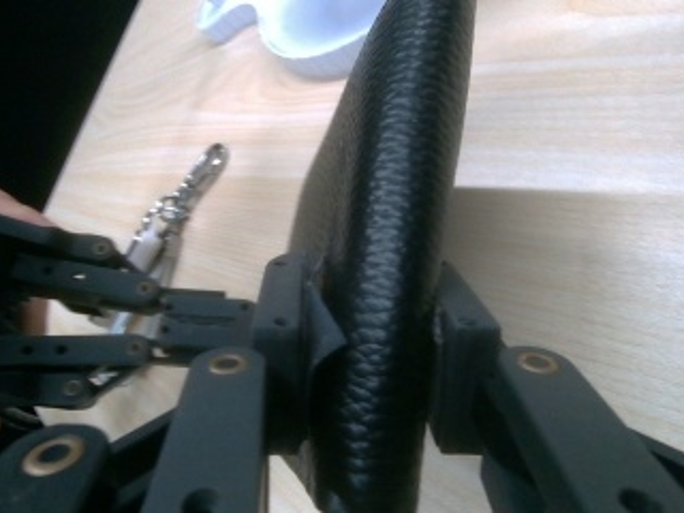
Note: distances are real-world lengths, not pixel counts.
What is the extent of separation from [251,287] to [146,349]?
60 mm

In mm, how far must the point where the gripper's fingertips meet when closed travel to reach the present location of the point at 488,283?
47

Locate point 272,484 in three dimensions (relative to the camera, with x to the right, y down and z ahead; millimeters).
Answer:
(-24, 78, 157)

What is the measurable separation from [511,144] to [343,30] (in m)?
0.100

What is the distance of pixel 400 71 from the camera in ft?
0.265

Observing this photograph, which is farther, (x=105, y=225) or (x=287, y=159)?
(x=105, y=225)

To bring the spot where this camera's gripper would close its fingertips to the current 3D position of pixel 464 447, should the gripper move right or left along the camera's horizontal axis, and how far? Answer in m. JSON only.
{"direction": "right", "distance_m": 0.019}

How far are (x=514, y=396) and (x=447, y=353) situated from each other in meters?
0.012

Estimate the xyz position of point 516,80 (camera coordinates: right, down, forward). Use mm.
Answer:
(57, -58, 156)

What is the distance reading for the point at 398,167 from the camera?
0.254 feet

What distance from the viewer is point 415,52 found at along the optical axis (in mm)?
81

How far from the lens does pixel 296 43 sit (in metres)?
0.228

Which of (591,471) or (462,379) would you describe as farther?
(462,379)

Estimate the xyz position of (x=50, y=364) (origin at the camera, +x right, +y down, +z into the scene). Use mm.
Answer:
(-93, 35, 142)

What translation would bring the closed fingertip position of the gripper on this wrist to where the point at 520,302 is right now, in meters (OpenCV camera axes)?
(0.047, 0.006, 0.017)

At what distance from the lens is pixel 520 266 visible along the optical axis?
0.133 metres

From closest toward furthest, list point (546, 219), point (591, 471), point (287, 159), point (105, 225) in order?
point (591, 471) → point (546, 219) → point (287, 159) → point (105, 225)

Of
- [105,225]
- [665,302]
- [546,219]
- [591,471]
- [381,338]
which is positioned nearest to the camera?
[591,471]

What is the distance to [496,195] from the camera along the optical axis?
145 millimetres

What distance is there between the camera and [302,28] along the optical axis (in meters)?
0.230

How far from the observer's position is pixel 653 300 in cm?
11.1

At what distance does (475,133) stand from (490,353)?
0.104 metres

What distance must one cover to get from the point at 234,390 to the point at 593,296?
95 millimetres

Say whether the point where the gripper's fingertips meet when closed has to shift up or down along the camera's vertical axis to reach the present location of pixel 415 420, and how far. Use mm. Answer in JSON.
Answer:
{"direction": "down", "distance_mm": 19}

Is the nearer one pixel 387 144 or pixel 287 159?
pixel 387 144

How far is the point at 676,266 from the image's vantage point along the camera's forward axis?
110 millimetres

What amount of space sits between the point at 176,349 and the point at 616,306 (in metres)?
0.131
